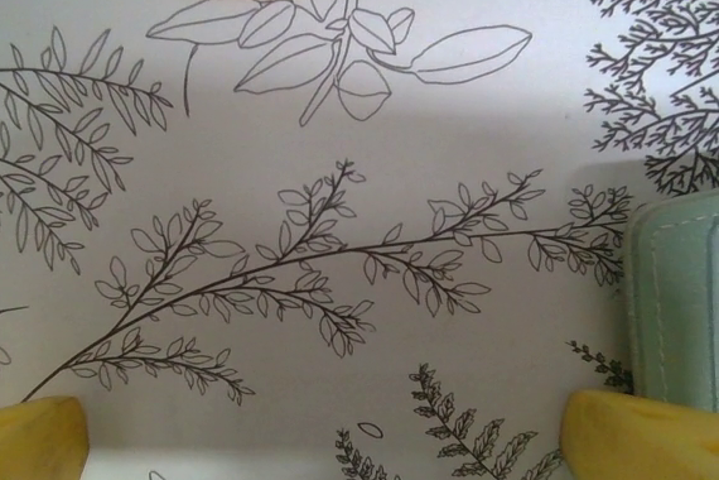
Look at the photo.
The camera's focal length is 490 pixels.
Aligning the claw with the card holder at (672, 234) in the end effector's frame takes 56 mm to the right and 37 mm up.
